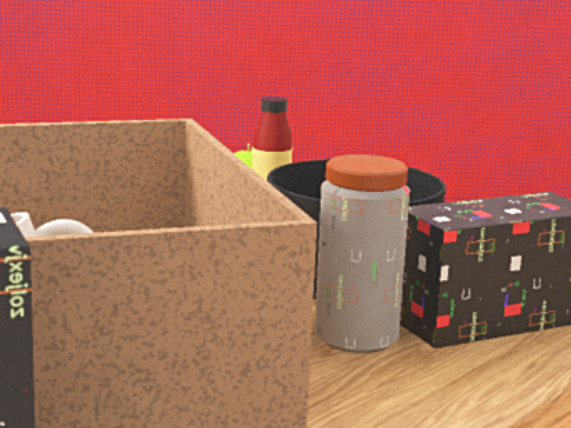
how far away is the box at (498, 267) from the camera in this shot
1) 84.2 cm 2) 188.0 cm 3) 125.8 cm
1

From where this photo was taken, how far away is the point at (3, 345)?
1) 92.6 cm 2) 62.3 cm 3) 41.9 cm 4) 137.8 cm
3

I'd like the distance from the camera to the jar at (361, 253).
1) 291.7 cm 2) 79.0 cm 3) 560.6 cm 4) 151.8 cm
2

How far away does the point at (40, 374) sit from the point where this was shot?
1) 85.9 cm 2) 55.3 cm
2

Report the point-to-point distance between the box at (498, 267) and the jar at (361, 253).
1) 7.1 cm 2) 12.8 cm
2

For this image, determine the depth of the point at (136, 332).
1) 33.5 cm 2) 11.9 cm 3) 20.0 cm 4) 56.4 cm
4

